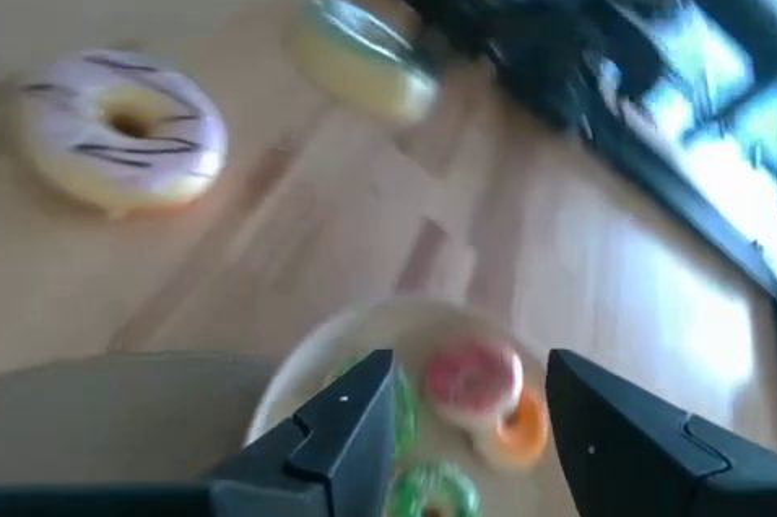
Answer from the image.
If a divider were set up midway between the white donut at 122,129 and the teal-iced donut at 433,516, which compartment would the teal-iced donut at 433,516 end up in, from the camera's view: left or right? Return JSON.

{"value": "right"}

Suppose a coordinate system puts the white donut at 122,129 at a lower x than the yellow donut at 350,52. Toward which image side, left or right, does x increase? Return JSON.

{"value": "right"}

